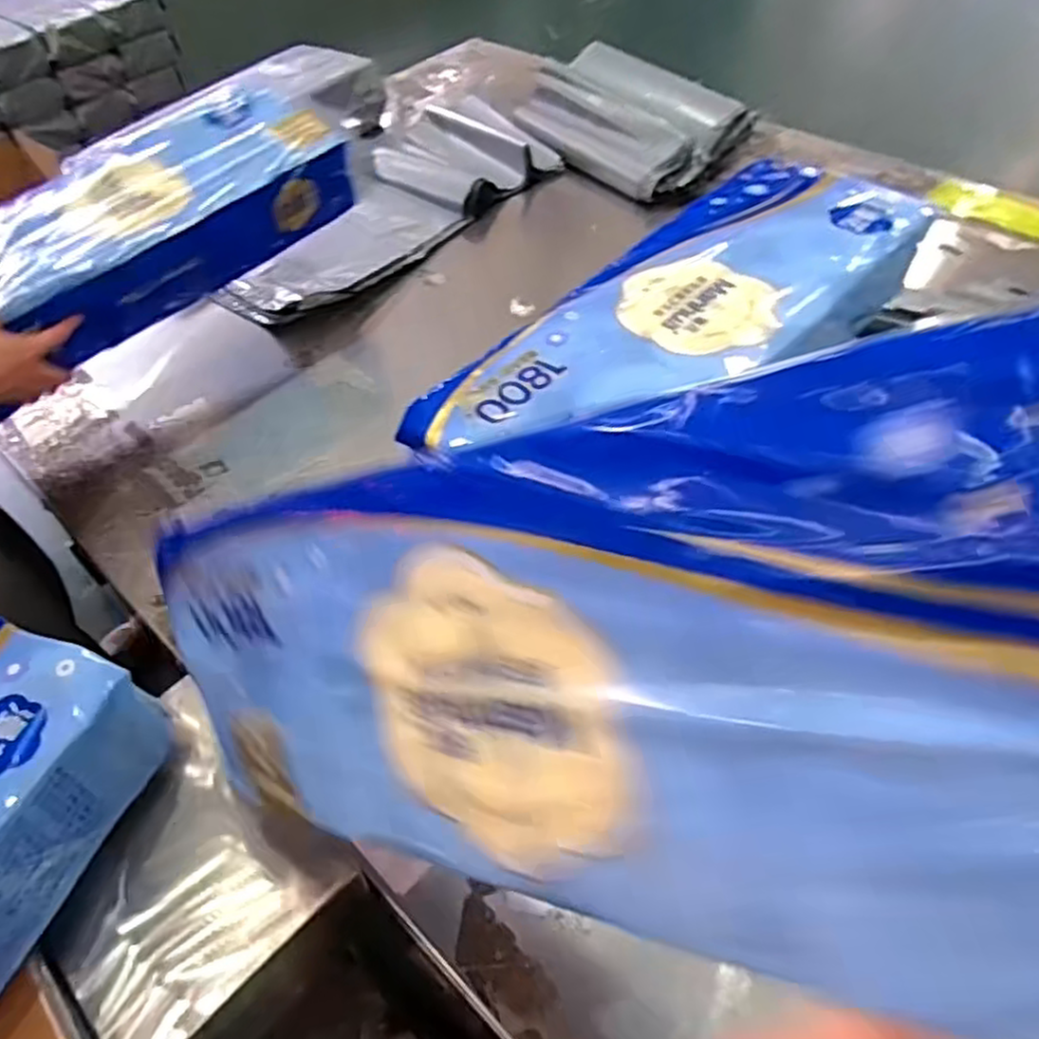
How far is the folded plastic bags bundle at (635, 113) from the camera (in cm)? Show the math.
Endpoints: (540, 70), (720, 160)
Actual size ~ 34.0 cm
Size in the image = sqrt((720 - 540)**2 + (160 - 70)**2) = 201 px
Focal length ~ 730 px
Depth = focal length * actual size / size in the image = 730 * 34.0 / 201 = 123.5 cm
